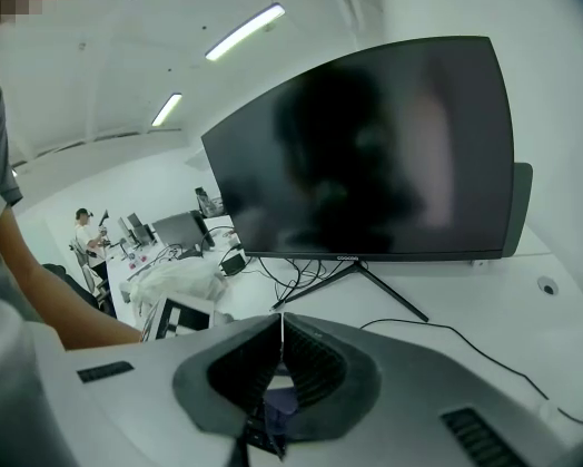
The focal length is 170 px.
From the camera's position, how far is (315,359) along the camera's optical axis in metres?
0.074

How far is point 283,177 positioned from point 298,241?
0.478 ft

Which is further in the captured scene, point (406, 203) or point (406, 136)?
point (406, 203)

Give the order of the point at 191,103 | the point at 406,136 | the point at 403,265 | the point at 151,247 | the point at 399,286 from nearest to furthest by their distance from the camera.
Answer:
the point at 406,136, the point at 399,286, the point at 403,265, the point at 151,247, the point at 191,103

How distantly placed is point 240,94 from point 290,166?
3741 millimetres

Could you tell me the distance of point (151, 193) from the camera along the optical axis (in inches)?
128.30

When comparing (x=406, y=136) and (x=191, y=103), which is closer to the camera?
(x=406, y=136)

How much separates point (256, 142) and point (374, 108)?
0.225m

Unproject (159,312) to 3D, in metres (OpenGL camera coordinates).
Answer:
(-0.122, -0.074, -0.123)

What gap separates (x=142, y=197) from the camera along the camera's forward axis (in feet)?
10.158

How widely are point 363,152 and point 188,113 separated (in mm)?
5166

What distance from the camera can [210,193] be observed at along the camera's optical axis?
4.478m

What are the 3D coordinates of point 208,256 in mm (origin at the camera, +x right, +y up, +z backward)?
(-436, -125, -824)

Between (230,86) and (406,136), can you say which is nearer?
(406,136)

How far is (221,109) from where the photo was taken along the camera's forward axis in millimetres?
3036

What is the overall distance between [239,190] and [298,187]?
157 mm

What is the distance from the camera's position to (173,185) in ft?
12.041

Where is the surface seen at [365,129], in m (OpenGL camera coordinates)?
(0.116, 0.159, -0.224)

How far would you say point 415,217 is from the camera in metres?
0.250

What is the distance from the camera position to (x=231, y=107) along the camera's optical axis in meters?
2.941

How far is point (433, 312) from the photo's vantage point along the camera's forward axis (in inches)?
10.56

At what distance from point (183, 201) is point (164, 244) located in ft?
10.870

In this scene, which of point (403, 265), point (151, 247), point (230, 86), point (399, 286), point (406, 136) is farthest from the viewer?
point (230, 86)
